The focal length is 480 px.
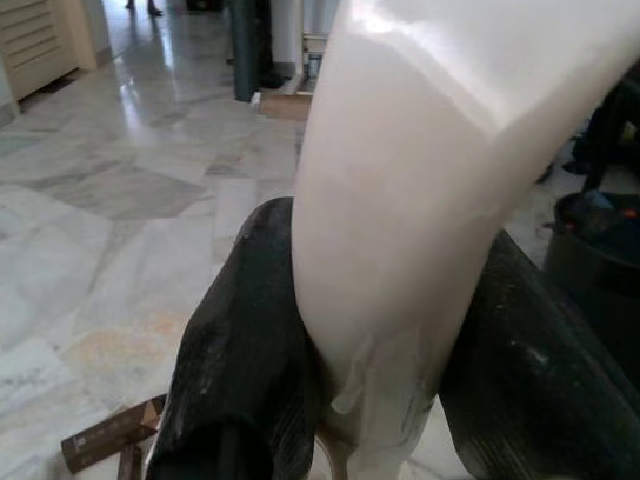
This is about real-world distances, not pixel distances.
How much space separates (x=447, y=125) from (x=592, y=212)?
120.2 cm

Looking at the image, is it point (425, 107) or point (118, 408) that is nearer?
point (425, 107)

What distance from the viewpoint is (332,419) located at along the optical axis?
0.072 m

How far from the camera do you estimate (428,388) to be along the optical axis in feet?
0.225

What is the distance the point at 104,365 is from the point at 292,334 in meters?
1.090

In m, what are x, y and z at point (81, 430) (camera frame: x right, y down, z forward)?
(-0.450, 0.359, 0.897)

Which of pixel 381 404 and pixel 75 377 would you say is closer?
pixel 381 404

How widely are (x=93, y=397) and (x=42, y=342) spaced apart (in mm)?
210

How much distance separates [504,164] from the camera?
0.204 ft

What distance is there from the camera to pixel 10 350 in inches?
40.72

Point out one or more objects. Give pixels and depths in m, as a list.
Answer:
- pale dustpan handle (446,168): 0.065 m

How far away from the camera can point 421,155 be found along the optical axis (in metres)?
0.066

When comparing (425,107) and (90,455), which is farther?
(90,455)

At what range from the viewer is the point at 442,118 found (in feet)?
0.207

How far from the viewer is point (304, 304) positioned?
0.200ft

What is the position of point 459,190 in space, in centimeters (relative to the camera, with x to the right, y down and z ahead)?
(1.9, -0.7, 6.6)

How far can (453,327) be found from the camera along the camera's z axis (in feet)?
0.201

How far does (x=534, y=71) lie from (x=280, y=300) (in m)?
0.041
